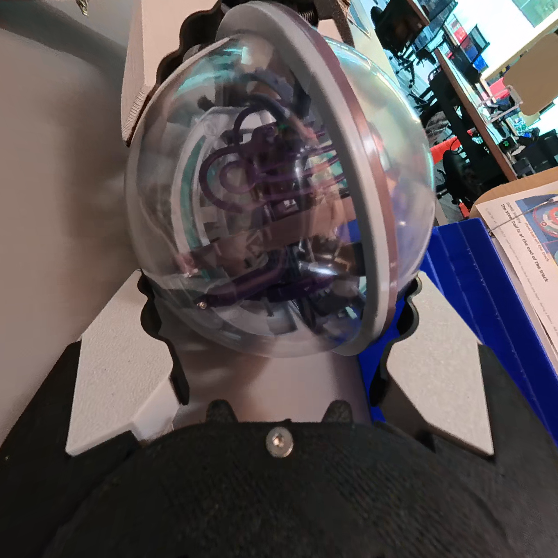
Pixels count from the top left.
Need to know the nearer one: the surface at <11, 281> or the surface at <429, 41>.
the surface at <11, 281>
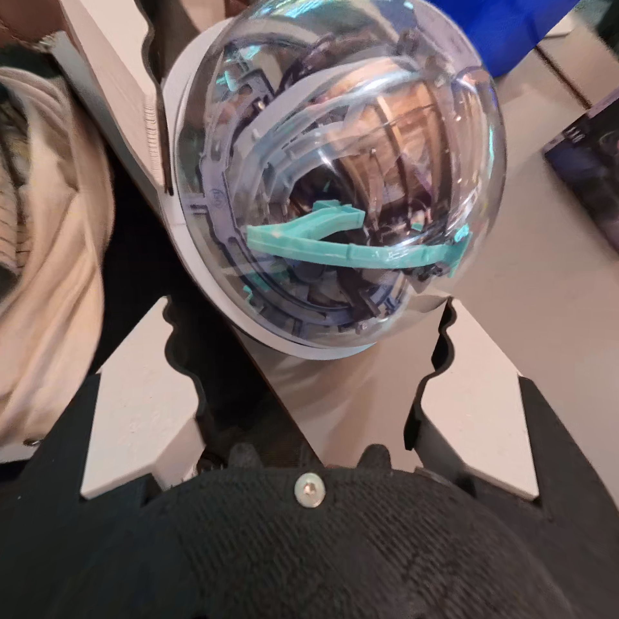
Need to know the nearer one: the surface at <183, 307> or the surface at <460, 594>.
the surface at <460, 594>
